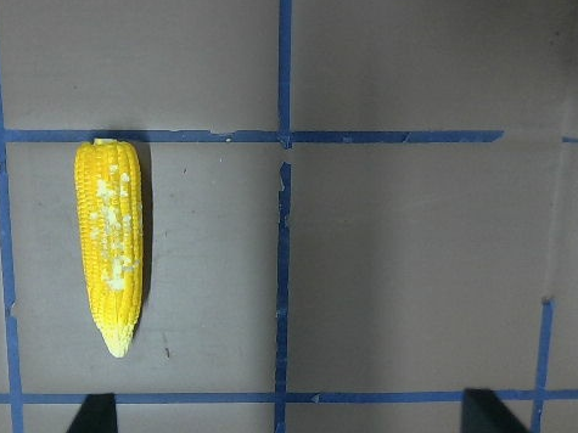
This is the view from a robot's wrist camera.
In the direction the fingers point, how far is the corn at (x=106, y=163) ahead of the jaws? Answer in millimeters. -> ~276 millimeters
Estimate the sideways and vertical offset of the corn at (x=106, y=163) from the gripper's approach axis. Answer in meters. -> Left 0.117 meters / up 0.057 meters
